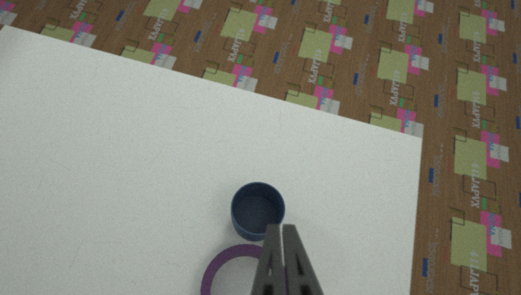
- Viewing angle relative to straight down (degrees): 25
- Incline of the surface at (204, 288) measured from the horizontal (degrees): 0
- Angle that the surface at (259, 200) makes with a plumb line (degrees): 89
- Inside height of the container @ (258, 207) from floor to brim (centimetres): 4.1
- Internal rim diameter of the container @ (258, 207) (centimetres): 5.7
